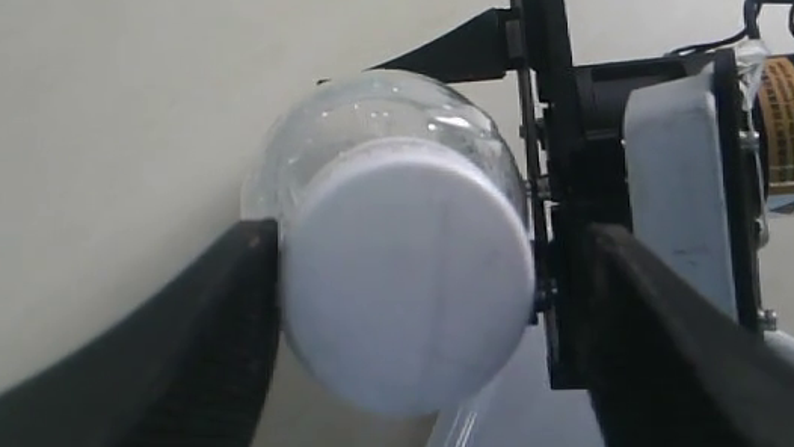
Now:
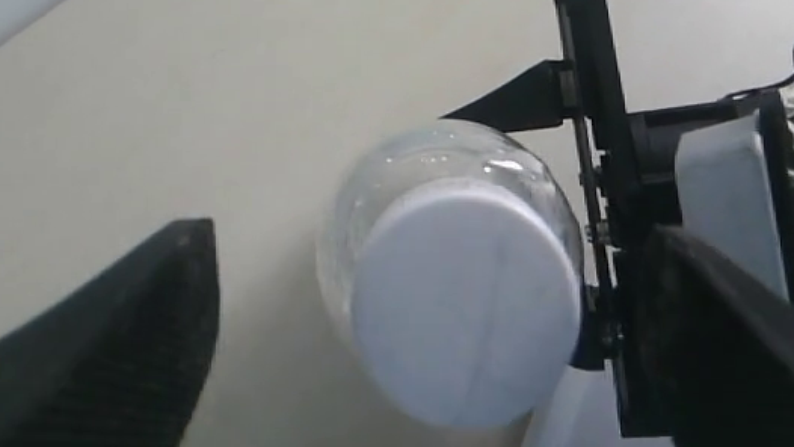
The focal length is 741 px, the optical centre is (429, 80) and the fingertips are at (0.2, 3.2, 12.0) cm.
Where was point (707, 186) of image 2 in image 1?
[656, 147]
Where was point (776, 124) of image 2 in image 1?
[728, 84]
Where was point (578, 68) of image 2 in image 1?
[526, 18]
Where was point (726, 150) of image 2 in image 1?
[677, 110]
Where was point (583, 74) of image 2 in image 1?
[530, 24]
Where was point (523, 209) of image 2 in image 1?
[472, 172]
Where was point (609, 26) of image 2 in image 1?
out of view
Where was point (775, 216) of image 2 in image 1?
[723, 179]
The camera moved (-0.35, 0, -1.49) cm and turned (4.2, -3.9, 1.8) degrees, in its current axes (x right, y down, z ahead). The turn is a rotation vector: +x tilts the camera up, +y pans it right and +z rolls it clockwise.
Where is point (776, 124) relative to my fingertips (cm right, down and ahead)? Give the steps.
Same point in image 1: (728, 84)
Lens distortion: small, but the shift is too small to rely on once the turn is undone
Depth by eye ≈ 18.9 cm
Right of the camera = (x - centre x) × depth / focal length = (776 - 429) × 18.9 / 741 = 8.9 cm
Down from the camera = (y - centre y) × depth / focal length = (124 - 80) × 18.9 / 741 = 1.1 cm
Offset = (right, down, depth) - fingertips = (8.9, 1.1, 18.9) - (0.2, 3.2, 12.0) = (8.7, -2.1, 6.9) cm
Between the fingers? no
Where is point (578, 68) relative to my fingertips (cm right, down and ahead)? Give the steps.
Same point in image 1: (526, 18)
Lens distortion: small
Without the rotation = (526, 18) rotated by (-4.2, 3.9, -1.8) degrees = (576, 68)
Parallax in x = 576 - 578 = -2 px, too small to triangulate
Depth by eye ≈ 26.7 cm
Right of the camera = (x - centre x) × depth / focal length = (578 - 429) × 26.7 / 741 = 5.4 cm
Down from the camera = (y - centre y) × depth / focal length = (68 - 80) × 26.7 / 741 = -0.4 cm
Offset = (right, down, depth) - fingertips = (5.4, -0.4, 26.7) - (0.2, 3.2, 12.0) = (5.2, -3.6, 14.7) cm
Between the fingers? no
